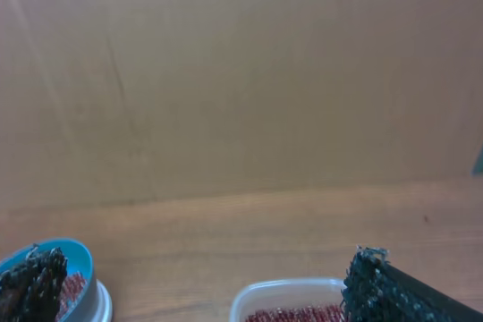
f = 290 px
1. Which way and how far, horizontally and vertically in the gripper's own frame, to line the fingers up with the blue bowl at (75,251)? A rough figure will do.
left by 0.21 m and down by 0.24 m
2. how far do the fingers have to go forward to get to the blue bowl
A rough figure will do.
0.27 m
